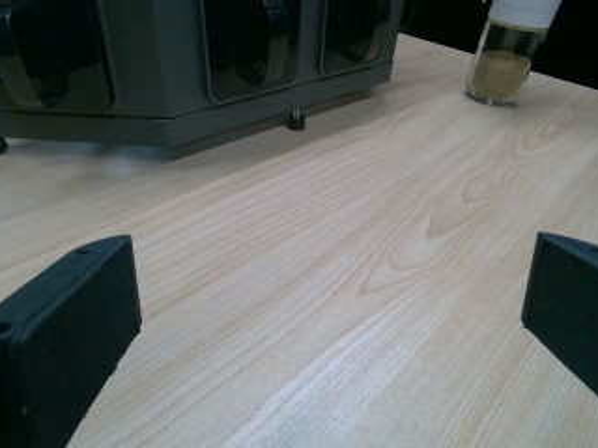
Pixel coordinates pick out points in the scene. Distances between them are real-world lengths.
est. distance the spot at pixel (438, 368) to the spot at pixel (184, 363) = 12 cm
nearer the camera, the spot at pixel (159, 55) or the spot at pixel (341, 426) = the spot at pixel (341, 426)
lens-to-spot at pixel (32, 316) distance = 6 cm
the spot at pixel (184, 363) range from camera = 18 cm
the spot at pixel (438, 368) observed depth = 19 cm
the spot at pixel (511, 351) distance to camera = 20 cm
depth of the spot at pixel (301, 282) = 23 cm
the spot at pixel (32, 316) to the spot at pixel (301, 282) dist = 17 cm
